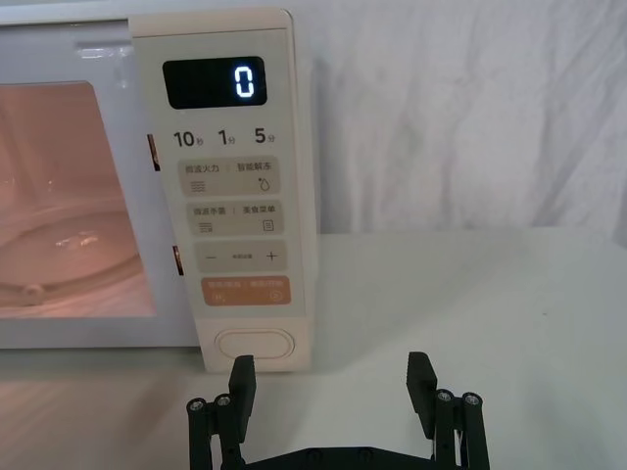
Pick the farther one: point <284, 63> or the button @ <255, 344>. button @ <255, 344>
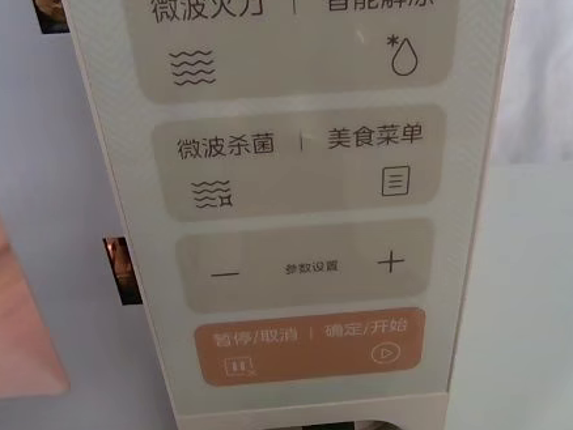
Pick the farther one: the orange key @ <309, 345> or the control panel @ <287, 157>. orange key
